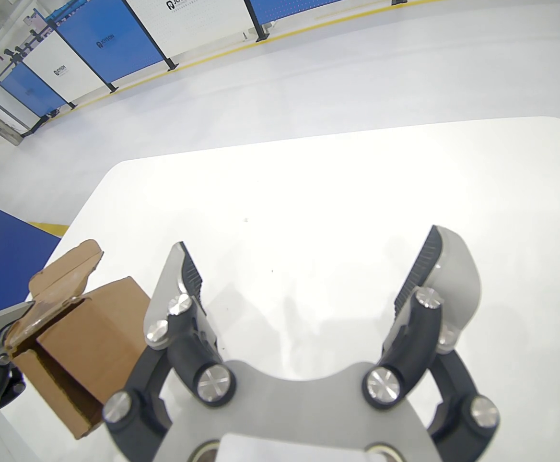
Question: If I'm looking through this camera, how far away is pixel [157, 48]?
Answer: 306.6 centimetres

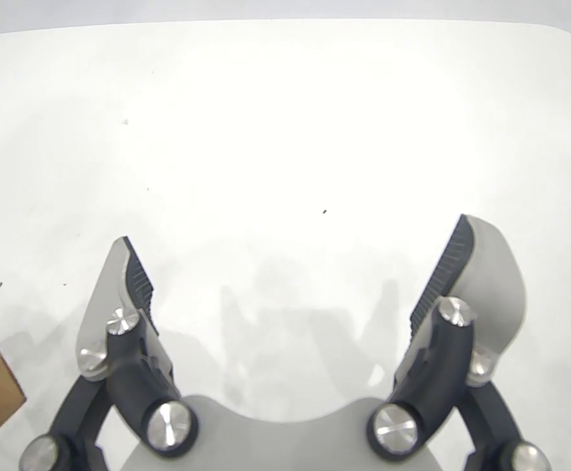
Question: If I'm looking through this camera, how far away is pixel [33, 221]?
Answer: 29.9 centimetres

